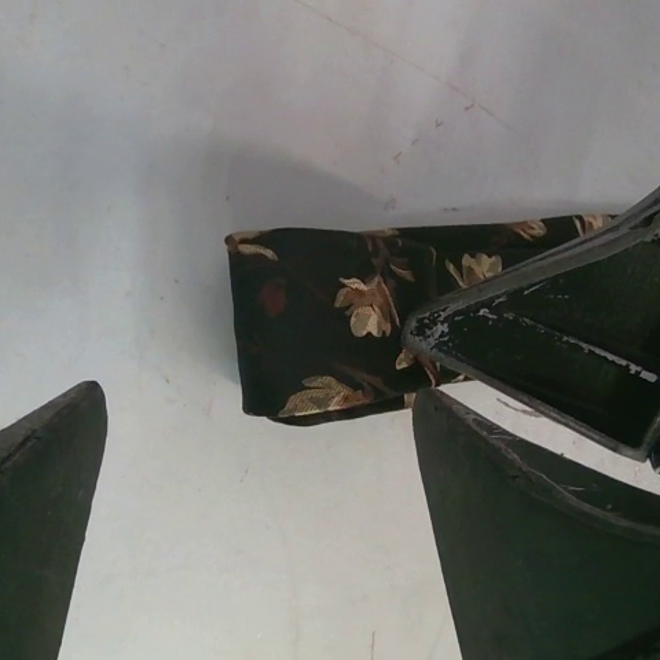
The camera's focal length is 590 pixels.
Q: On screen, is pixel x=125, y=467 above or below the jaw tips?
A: In the image, pixel x=125, y=467 is below the jaw tips.
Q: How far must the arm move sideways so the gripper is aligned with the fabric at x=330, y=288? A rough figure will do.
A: Something like 1 inch right.
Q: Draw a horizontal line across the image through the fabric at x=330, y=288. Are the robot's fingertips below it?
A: Yes.
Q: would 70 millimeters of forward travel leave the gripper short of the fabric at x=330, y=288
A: no
